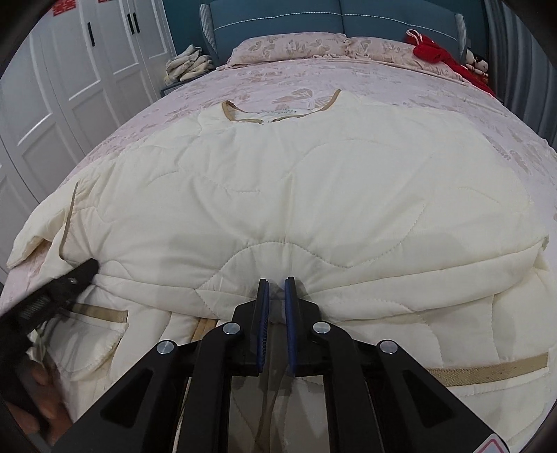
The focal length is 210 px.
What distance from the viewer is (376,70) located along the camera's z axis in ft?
1.875

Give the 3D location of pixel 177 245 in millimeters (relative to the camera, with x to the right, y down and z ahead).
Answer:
(-63, 7, 122)

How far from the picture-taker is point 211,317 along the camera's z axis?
10.8 centimetres

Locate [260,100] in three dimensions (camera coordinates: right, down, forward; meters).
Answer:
(-0.039, -0.260, 0.363)

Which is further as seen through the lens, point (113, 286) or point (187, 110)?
point (187, 110)

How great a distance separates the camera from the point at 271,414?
0.251ft

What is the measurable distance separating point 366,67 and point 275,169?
0.840 m

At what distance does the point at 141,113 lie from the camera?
1.829 feet

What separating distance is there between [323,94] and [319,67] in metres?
0.404

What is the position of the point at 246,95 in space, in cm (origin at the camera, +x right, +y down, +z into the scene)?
(-7.4, -30.9, 40.6)

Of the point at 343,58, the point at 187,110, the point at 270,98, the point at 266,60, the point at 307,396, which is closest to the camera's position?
the point at 307,396

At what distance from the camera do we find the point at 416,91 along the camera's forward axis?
377 millimetres

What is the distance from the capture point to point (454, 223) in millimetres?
95

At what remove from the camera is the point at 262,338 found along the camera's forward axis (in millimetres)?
74

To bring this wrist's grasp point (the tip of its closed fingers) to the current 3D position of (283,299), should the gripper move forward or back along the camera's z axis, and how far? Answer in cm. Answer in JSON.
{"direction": "back", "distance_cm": 1.9}

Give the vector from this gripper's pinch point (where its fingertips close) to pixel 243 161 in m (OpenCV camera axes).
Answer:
(-0.029, -0.092, 0.028)

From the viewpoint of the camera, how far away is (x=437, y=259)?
93mm

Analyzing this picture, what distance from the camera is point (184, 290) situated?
11.4cm

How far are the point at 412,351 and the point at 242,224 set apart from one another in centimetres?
11.7

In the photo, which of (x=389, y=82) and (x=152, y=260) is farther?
(x=389, y=82)

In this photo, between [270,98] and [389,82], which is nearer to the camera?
[270,98]

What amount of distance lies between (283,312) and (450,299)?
90 millimetres

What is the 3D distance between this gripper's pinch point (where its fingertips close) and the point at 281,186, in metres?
0.068

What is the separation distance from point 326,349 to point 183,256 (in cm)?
9.4

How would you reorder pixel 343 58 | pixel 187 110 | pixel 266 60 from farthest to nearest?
1. pixel 266 60
2. pixel 343 58
3. pixel 187 110

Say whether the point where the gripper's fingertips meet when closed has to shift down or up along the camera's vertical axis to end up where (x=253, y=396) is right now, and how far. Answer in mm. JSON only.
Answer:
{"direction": "down", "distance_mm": 43}

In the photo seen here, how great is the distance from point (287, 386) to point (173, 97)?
0.882 m
